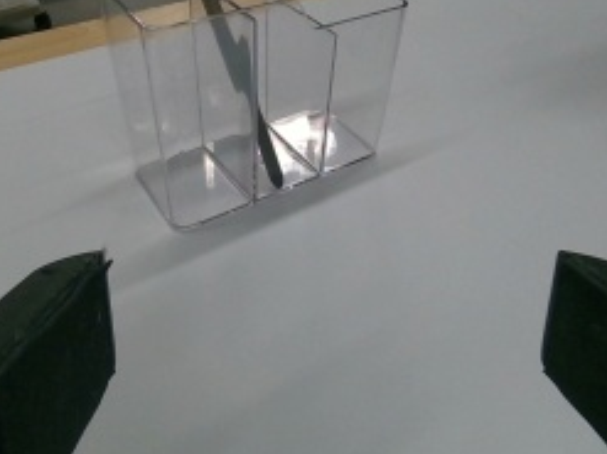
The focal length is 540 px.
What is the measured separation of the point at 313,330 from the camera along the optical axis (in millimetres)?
222

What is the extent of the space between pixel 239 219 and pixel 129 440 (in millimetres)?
120

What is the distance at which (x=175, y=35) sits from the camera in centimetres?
19.3

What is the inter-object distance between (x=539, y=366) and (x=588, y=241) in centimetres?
8.7

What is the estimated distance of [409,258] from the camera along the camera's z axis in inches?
10.04

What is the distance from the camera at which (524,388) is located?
0.684 ft

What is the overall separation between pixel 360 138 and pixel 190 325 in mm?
139

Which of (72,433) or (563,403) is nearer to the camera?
(72,433)

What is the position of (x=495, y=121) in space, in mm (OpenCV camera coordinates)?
(120, -66, 346)

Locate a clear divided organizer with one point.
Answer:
(342, 65)

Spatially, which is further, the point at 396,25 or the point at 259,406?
the point at 396,25

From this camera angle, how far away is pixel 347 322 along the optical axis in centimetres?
22.6

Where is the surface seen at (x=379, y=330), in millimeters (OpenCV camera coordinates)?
(32, 43, 224)

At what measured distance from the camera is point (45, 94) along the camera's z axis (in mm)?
339

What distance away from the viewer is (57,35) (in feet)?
1.450

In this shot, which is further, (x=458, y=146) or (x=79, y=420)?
(x=458, y=146)

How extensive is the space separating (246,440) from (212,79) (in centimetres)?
13.9

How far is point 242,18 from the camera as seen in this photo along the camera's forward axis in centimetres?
20.4
